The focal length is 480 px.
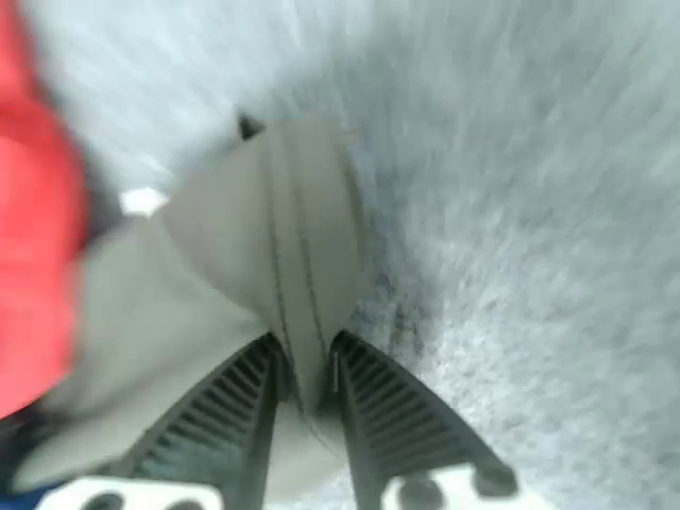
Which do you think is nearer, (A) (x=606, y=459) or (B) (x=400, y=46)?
(B) (x=400, y=46)

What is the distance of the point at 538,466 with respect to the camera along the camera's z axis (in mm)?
194

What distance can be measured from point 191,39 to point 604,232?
6.20 inches

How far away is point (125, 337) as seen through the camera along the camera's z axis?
0.17 metres

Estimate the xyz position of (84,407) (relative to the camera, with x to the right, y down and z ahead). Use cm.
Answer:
(-9.0, 5.4, 17.1)

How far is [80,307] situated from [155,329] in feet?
0.10

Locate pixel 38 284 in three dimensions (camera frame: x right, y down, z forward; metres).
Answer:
(-0.100, 0.009, 0.160)

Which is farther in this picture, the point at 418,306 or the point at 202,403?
the point at 418,306

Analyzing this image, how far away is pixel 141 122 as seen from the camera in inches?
6.92

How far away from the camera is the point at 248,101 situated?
16.9 centimetres

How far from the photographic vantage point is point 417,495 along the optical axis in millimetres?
75

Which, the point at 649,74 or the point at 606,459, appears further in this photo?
the point at 606,459

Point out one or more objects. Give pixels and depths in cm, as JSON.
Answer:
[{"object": "grey shirt", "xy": [256, 266], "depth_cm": 14.8}, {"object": "red shirt", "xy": [37, 213], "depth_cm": 16.4}]

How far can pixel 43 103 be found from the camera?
6.97 inches

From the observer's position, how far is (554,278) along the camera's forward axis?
0.573ft

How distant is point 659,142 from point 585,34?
44 mm

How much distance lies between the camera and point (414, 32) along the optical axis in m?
0.15

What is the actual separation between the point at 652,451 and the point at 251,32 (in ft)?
0.71
